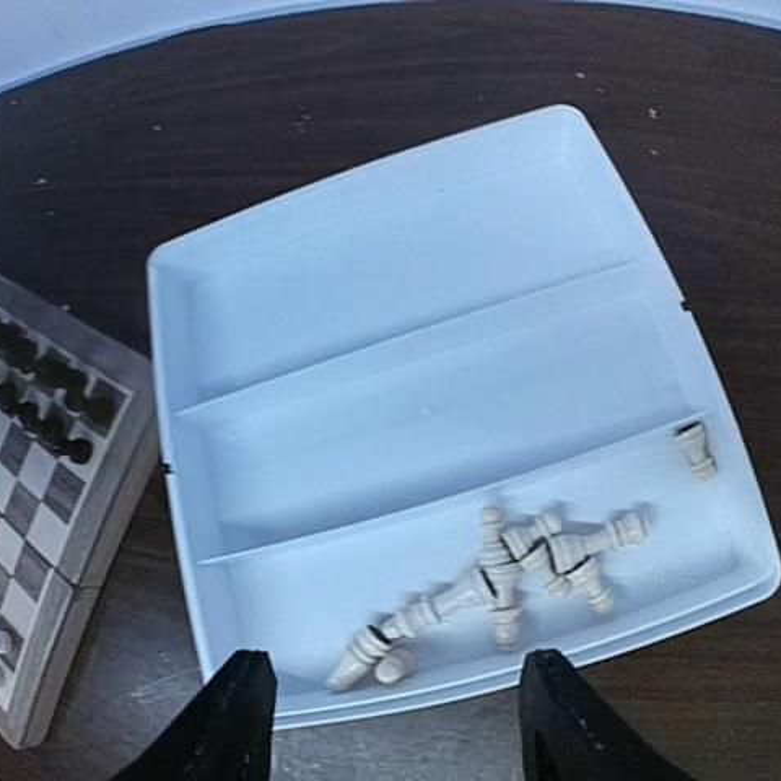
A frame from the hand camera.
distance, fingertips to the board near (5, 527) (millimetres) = 332
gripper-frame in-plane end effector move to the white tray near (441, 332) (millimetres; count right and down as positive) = 25, -2
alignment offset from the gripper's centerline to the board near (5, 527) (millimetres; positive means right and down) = -257, 120
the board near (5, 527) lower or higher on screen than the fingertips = higher
